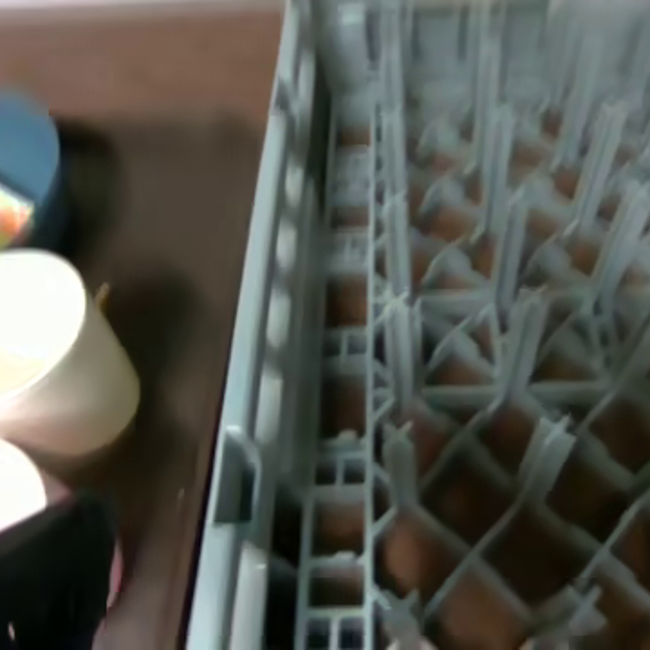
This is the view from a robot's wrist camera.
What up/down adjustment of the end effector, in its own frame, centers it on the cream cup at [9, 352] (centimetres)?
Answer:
down: 4 cm
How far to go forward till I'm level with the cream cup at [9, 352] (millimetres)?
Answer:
138 mm
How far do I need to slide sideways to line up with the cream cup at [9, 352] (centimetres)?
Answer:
left: 16 cm
